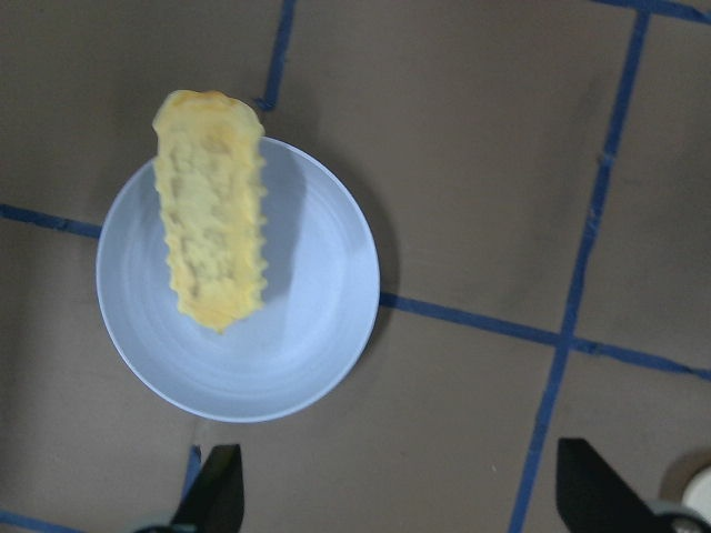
<question>Between the plate at pixel x=307, y=345 and the bread at pixel x=211, y=228, how far is it in inches?</question>
<answer>My estimate is 4.4 in.</answer>
<question>Say how far the surface at x=370, y=210 is from the surface at x=487, y=511. Use inches.</question>
<answer>approx 9.4 in</answer>
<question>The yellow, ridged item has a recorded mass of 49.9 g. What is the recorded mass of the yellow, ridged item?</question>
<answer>49.9 g</answer>
<question>If I drew a straight line from the surface at x=267, y=365 to the surface at x=342, y=227, how long would it be in inches?</question>
<answer>Around 4.6 in.</answer>
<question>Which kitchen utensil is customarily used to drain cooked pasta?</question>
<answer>A colander</answer>
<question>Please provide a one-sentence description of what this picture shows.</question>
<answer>A yellow, ridged, bread-like item lies on a pale round plate, on a brownish surface marked with blue lines, with two dark gripper fingers at the lower edge.</answer>
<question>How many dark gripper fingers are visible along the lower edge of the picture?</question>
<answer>Two</answer>
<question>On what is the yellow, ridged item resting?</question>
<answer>On a round plate</answer>
